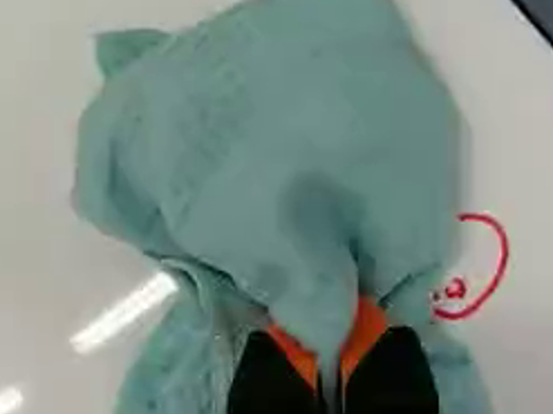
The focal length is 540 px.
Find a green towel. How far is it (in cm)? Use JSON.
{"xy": [267, 148], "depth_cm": 17.3}
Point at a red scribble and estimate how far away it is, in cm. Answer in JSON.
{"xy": [486, 220], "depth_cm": 20.4}
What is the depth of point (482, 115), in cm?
20.5
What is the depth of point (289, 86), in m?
0.182
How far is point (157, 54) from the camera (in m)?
0.189
